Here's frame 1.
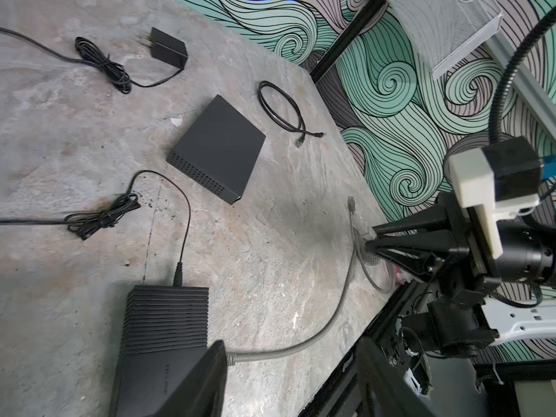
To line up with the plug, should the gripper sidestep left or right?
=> left
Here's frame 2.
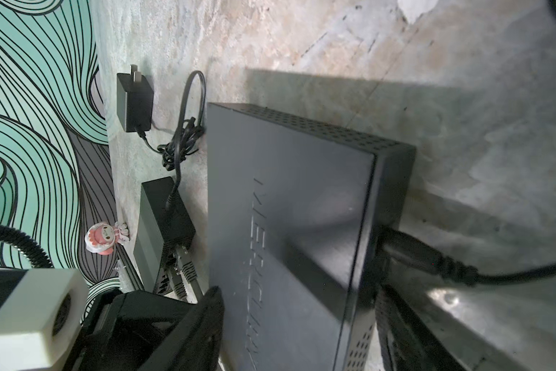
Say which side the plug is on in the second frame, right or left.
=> left
